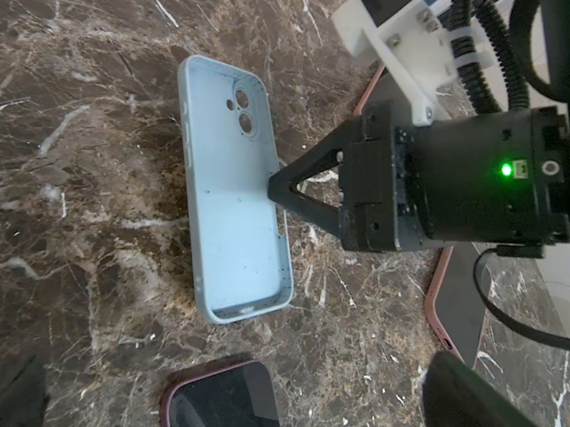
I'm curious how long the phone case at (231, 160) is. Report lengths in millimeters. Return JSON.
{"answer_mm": 152}
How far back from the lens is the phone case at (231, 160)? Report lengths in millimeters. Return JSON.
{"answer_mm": 247}
